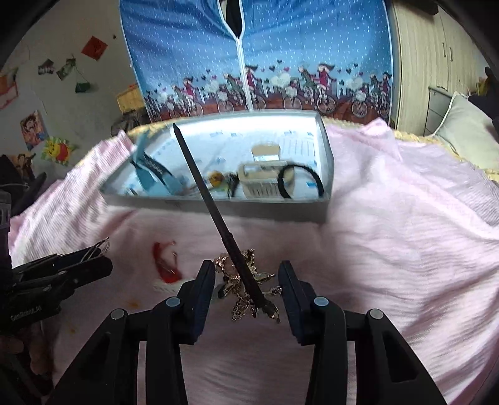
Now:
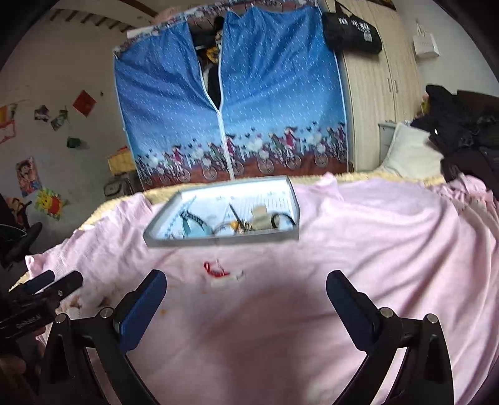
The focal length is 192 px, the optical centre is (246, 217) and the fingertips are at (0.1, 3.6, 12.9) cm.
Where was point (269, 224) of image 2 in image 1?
[274, 183]
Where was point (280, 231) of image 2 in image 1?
[293, 201]
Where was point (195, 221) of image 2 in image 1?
[153, 171]
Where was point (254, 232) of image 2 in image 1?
[244, 197]
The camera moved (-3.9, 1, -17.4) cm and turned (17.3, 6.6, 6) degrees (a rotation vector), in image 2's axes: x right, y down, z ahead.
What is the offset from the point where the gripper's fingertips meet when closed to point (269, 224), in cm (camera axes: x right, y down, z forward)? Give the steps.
In image 1: (274, 183)
Lens distortion: small
Corrected for the turn = (274, 183) rotated by (-17.3, -6.6, -6) degrees = (251, 240)
Shift in x = 251 - 269 = -18 px
Pixels from centre = 251 - 246 = 5 px
Depth = (focal length · move right - pixels from centre · move ahead) / shift = (192 · (-3.9) - 5 · (-17.4)) / (-18) = (-748.8 - (-87)) / (-18) = -661.8 / (-18) = 36.8 cm
Right of the camera ≈ 4.4 cm
Down from the camera ≈ 1.5 cm
From the fingertips = (right, down, depth) - fingertips = (4.4, 1.5, 36.8) - (0.1, 3.6, 12.9) = (4.3, -2.1, 23.9) cm
Between the fingers? no
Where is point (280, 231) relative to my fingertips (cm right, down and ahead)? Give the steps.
In image 1: (293, 201)
Lens distortion: small
Corrected for the turn = (293, 201) rotated by (-17.3, -6.6, -6) degrees = (272, 256)
Shift in y = 256 - 231 = 25 px
Pixels from centre = 256 - 217 = 39 px
Depth = (focal length · move down - pixels from centre · move ahead) / shift = (192 · 1 - 39 · (-17.4)) / 25 = (192 - (-678.6)) / 25 = 870.6 / 25 = 34.8 cm
Right of the camera = (x - centre x) · depth / focal length = (280 - 246) · 34.8 / 192 = 6.2 cm
Down from the camera = (y - centre y) · depth / focal length = (231 - 217) · 34.8 / 192 = 2.5 cm
From the fingertips = (right, down, depth) - fingertips = (6.2, 2.5, 34.8) - (0.1, 3.6, 12.9) = (6.1, -1.1, 21.9) cm
Between the fingers? no
